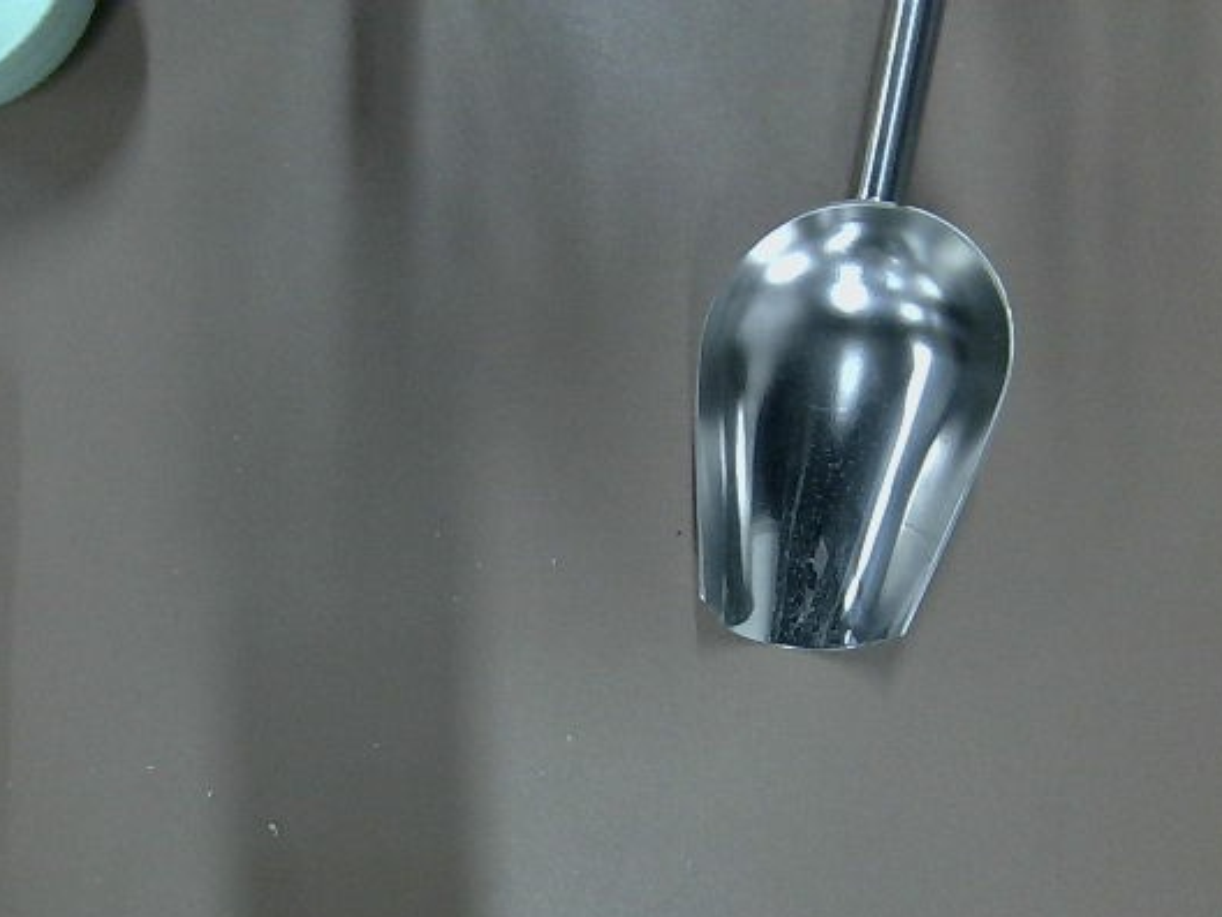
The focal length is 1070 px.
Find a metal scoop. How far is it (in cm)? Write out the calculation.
Position in the image: (852, 371)
Edges: (730, 280), (1008, 373)
Size in the image = √((1008 - 730)² + (373 - 280)²) = 293 px
Physical size ≈ 9.1 cm
Distance from the camera = focal length × physical size / size in the image = 1070 × 9.1 / 293 = 33.2 cm
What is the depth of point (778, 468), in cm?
35.1
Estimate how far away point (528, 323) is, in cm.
38.3
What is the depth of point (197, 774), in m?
0.393
